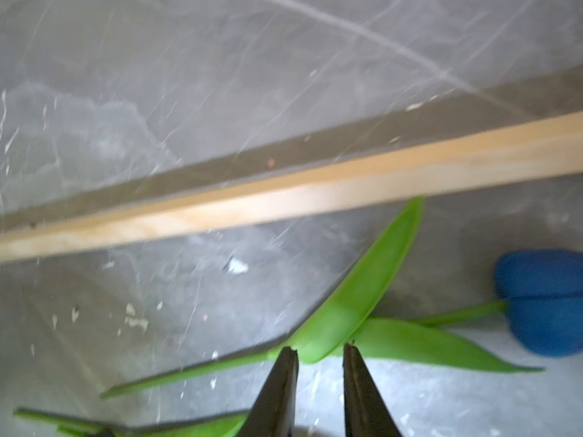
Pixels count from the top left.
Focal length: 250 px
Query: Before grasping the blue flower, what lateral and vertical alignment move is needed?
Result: 3.9 in to the right, 0.7 in up
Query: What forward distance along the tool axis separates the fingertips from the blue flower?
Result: 0.3 in
